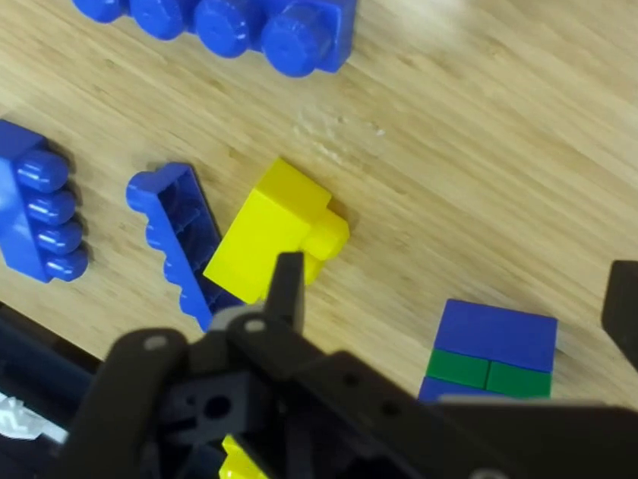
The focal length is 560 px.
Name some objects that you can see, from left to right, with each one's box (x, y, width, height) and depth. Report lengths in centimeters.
- blue toy brick: [126, 163, 116, 168]; 35.0 cm
- yellow toy brick: [204, 158, 145, 145]; 30.1 cm
- green toy brick: [426, 349, 65, 40]; 29.7 cm
- blue toy brick: [434, 300, 123, 73]; 31.3 cm
- green toy brick: [485, 362, 66, 36]; 29.1 cm

